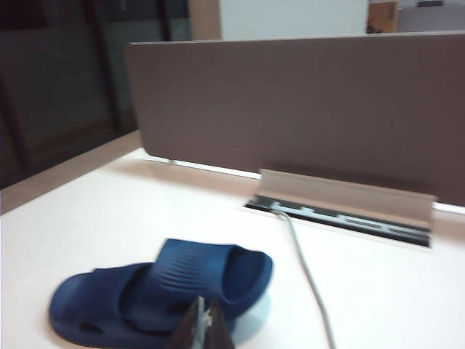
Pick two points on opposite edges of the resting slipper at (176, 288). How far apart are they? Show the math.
Physical size ≈ 30.8 cm
Edge pixels: (58, 333), (266, 255)
Size in pixels = √((266 − 58)² + (333 − 255)²) = 222 px
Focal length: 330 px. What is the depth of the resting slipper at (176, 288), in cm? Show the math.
Depth = focal length × physical size / size in pixels = 330 × 30.8 / 222 = 45.8 cm
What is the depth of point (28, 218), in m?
0.766
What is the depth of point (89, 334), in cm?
44.1
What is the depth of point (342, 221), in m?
0.674
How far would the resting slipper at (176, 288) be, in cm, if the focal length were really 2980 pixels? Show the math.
Depth = focal length × physical size / size in pixels = 2980 × 30.8 / 222 = 413.4 cm
